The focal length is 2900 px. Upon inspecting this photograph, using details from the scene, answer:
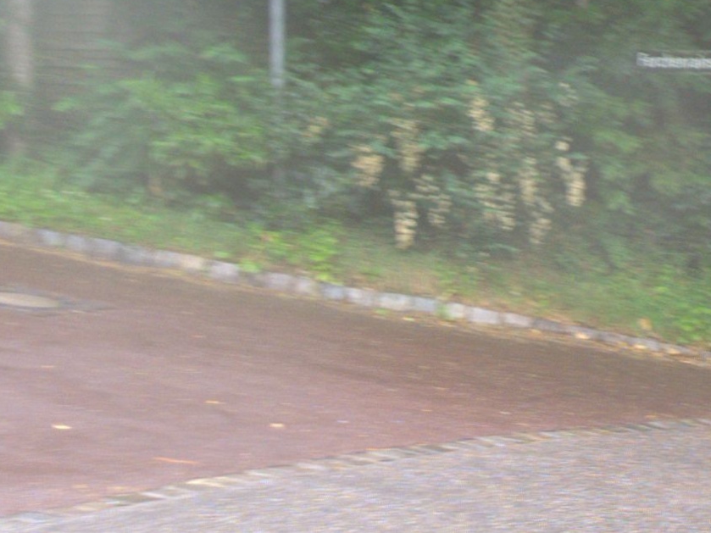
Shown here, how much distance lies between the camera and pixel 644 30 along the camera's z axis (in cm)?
1939

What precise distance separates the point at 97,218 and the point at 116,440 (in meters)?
5.83

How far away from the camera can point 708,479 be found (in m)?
13.4

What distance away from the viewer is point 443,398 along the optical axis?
48.7ft

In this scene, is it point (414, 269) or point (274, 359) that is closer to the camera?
point (274, 359)

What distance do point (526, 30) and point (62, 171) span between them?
3.15 meters

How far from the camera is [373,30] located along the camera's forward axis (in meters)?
19.3

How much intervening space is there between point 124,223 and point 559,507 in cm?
653

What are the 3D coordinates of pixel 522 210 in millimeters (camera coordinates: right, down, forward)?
(1047, -350, 18250)

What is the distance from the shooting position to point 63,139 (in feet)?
64.3

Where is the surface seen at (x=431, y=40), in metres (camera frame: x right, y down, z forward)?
(0.49, -1.43, 18.44)

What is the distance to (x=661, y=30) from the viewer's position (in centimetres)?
1920

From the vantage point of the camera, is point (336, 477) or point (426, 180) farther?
point (426, 180)

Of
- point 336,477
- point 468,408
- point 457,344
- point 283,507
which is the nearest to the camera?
point 283,507

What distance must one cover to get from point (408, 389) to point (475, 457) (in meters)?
1.84

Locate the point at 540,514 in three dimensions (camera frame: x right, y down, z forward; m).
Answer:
(0.74, 0.98, 11.58)

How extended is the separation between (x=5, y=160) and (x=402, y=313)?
3095 millimetres

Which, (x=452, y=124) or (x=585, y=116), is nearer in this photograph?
(x=452, y=124)

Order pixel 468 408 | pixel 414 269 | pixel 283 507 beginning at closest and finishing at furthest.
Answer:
pixel 283 507 → pixel 468 408 → pixel 414 269

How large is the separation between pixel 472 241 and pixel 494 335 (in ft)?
3.45

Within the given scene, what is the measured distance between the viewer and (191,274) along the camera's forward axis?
1784cm

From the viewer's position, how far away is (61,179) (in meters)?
18.5

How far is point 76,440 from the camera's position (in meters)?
12.3
